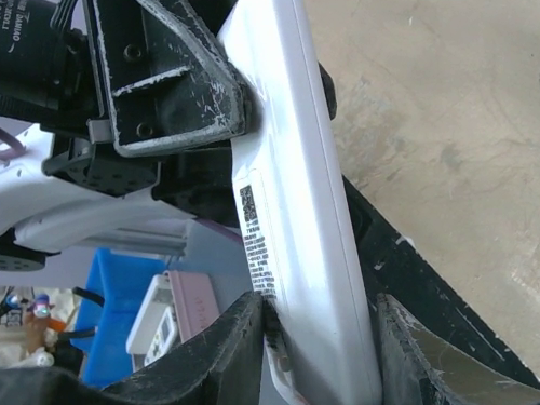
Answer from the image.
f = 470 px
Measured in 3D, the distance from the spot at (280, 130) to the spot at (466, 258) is 21 cm.
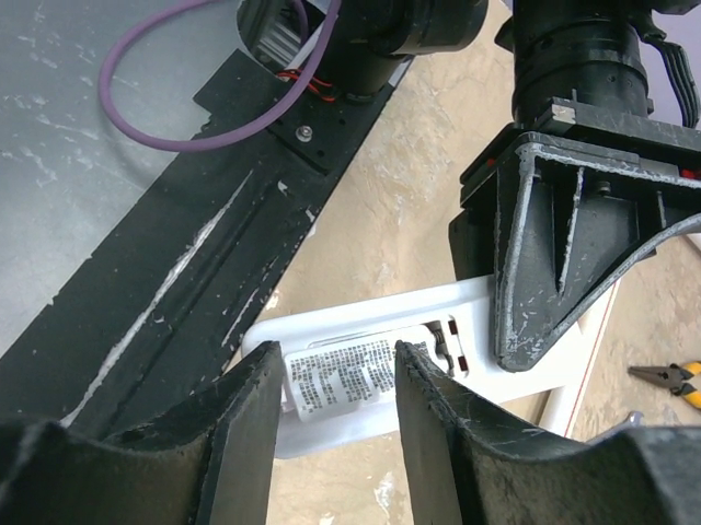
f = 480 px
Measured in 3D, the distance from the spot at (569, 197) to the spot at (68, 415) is 28 cm.
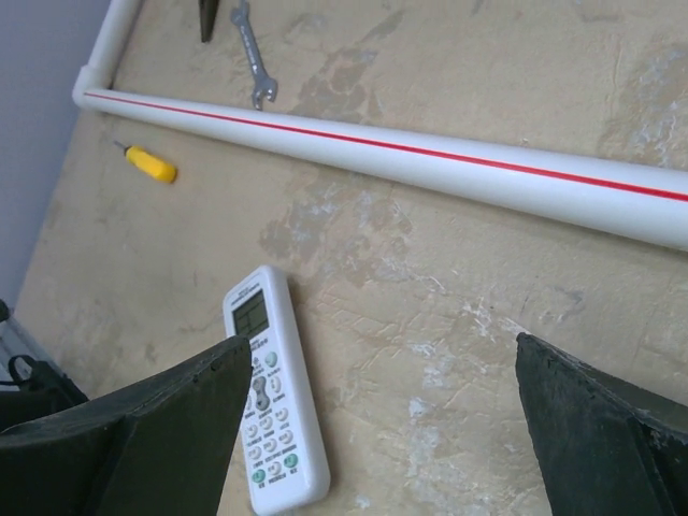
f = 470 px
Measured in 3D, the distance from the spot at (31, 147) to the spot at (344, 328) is 63 cm.
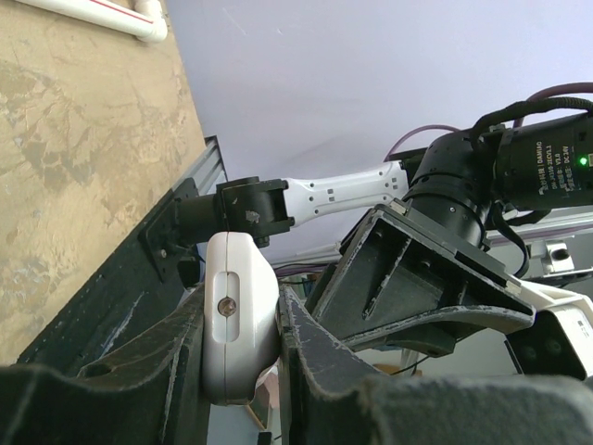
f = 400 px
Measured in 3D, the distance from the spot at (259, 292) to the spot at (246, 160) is 71 cm.
